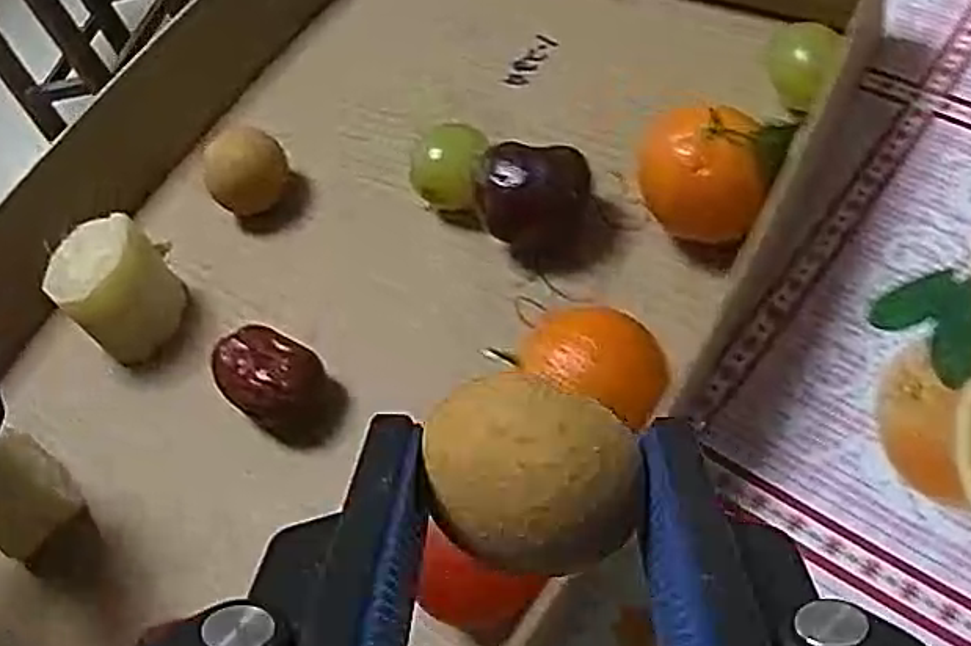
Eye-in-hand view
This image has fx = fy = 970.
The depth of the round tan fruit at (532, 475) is 0.108 m.
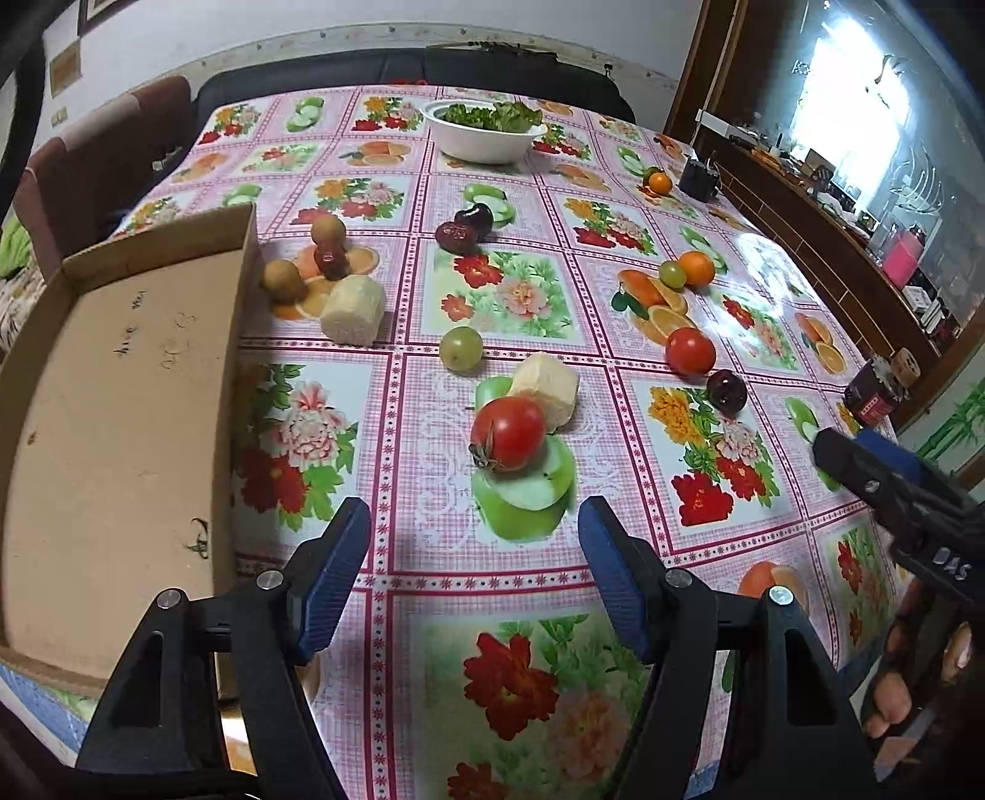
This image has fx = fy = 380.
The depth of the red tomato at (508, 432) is 0.149 m.
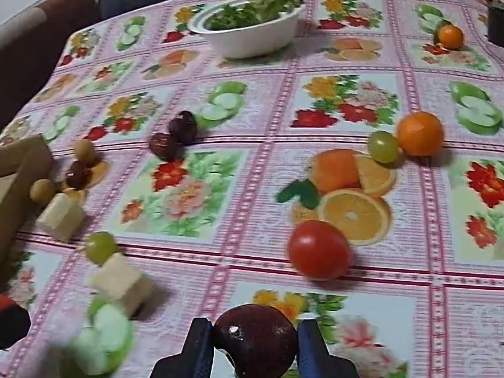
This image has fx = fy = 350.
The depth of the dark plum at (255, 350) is 0.113 m.
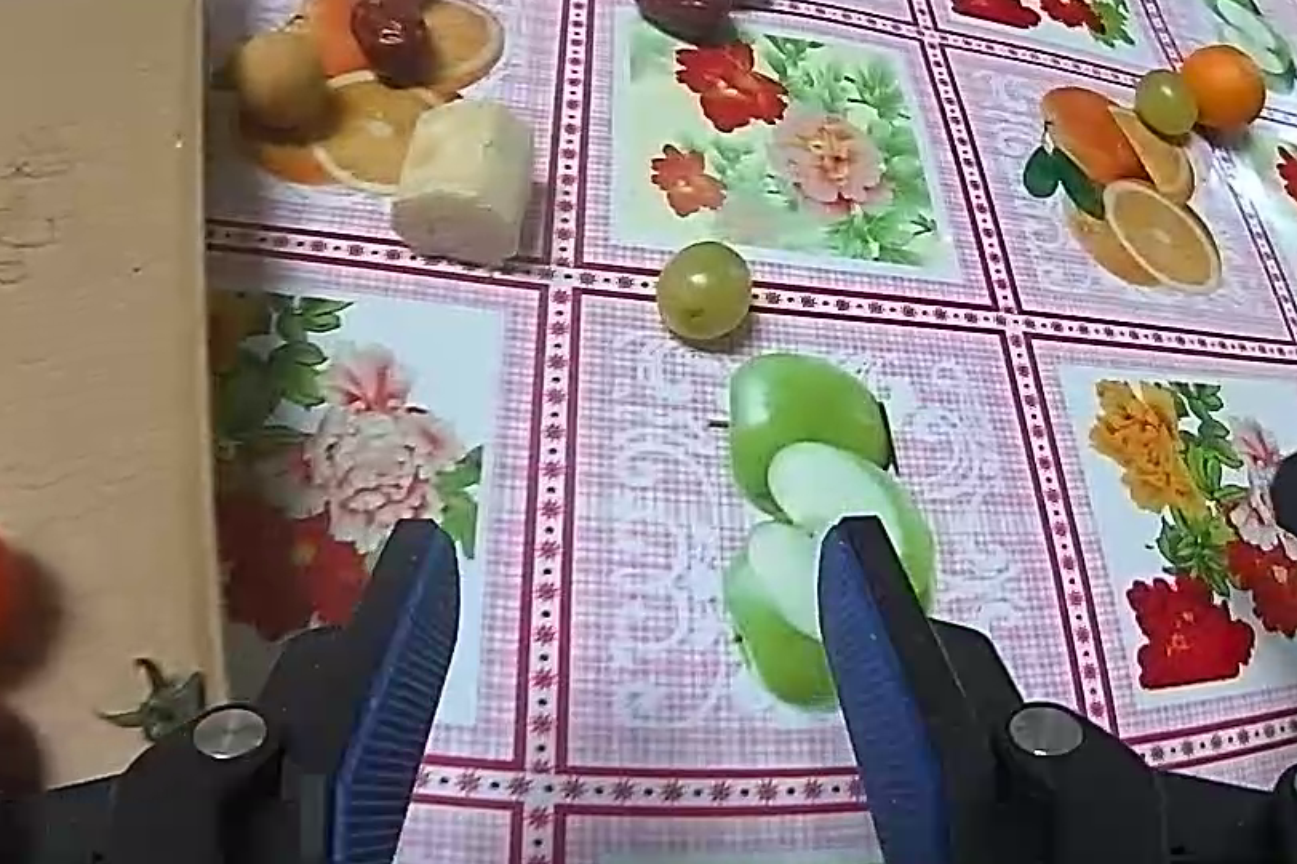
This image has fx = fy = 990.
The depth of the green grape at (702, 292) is 0.228 m.
